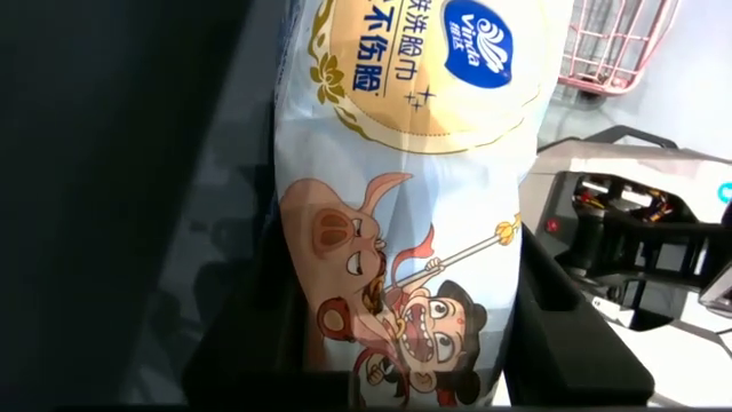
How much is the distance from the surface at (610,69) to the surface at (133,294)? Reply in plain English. Around 1.364 metres, point to point.
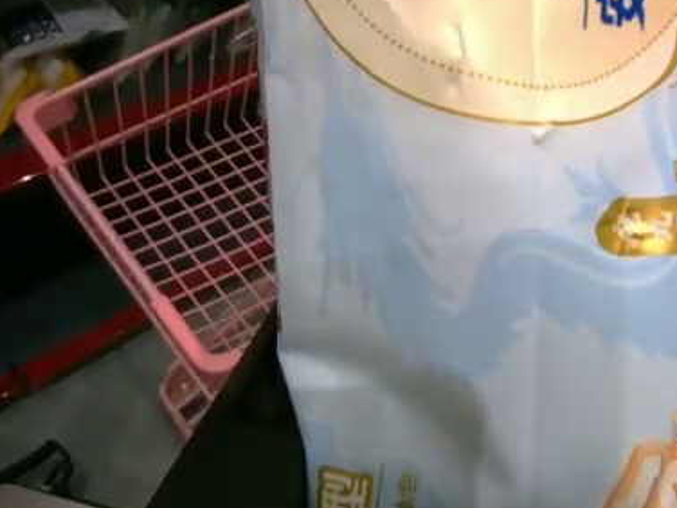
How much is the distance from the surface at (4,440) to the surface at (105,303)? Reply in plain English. Around 0.276 metres, point to point.
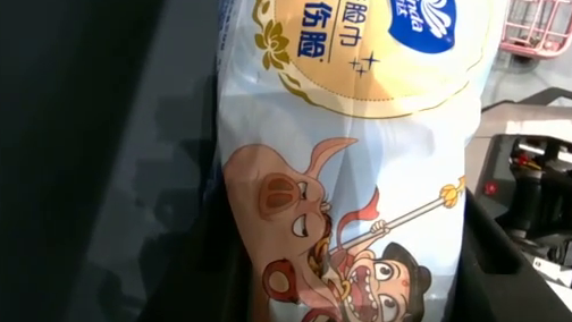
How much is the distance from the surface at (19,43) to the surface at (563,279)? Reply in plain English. Around 1.106 metres, point to point.
